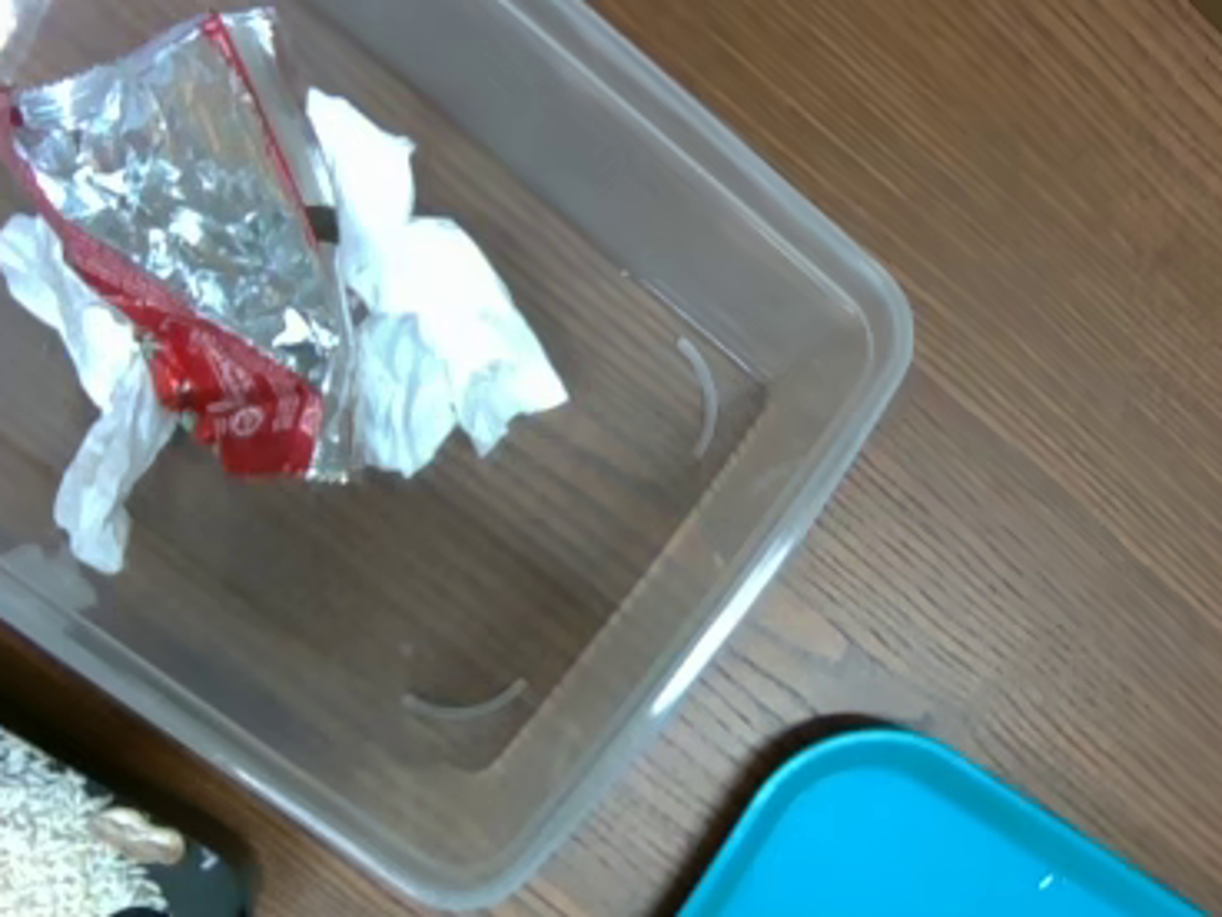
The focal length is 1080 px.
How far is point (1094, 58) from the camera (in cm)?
37.7
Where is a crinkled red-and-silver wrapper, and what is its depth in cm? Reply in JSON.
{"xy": [157, 151], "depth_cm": 27.1}
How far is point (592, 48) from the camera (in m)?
0.246
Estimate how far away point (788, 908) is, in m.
0.357
